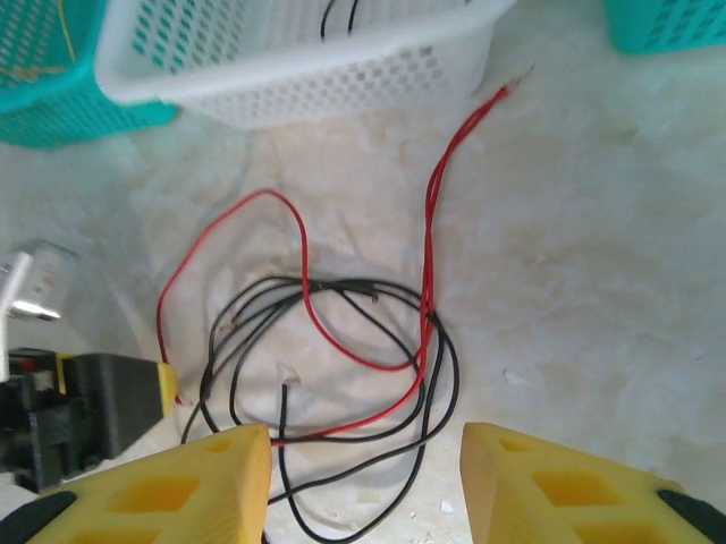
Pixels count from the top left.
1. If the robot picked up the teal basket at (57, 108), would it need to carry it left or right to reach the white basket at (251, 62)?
right
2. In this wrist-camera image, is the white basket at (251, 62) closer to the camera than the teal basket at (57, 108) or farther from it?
closer
